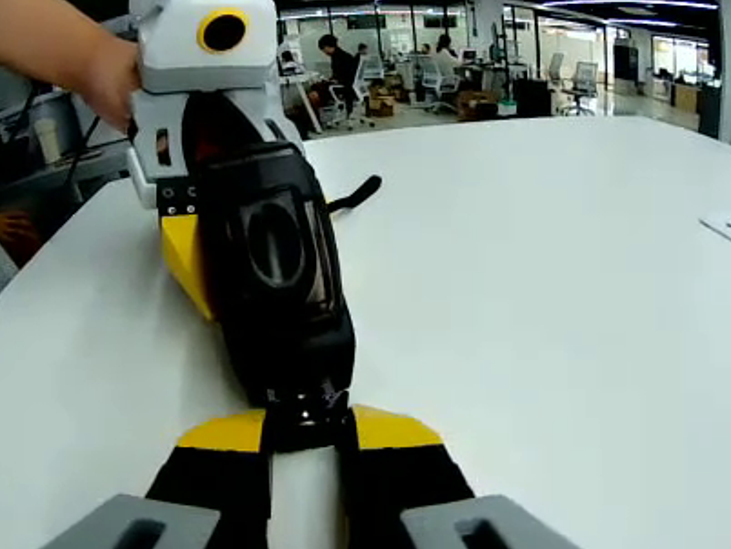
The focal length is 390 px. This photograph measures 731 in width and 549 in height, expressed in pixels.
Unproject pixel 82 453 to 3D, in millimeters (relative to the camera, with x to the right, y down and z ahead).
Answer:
(-102, 73, 105)

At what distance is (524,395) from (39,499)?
18.2 centimetres

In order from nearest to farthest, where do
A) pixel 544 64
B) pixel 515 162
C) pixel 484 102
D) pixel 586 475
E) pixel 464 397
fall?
1. pixel 586 475
2. pixel 464 397
3. pixel 515 162
4. pixel 484 102
5. pixel 544 64

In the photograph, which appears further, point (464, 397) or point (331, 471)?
point (464, 397)

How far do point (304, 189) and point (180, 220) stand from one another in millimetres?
71

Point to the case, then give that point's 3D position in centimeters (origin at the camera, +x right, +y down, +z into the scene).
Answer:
(279, 253), at (-2.5, -0.6, 11.1)

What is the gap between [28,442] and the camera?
10.1 centimetres

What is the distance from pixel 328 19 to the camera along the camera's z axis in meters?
4.681

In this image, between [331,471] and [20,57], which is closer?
[331,471]

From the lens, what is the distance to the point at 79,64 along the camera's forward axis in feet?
0.605

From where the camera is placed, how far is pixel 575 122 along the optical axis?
0.601m

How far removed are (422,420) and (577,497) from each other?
0.062 metres

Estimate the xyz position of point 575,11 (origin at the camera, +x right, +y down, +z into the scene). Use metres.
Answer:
(3.529, -3.907, 4.340)

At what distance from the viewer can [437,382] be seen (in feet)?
0.466

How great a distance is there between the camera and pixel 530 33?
179.84 inches

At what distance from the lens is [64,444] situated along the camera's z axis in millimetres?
106

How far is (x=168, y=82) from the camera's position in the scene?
159mm

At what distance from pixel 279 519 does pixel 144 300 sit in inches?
6.08
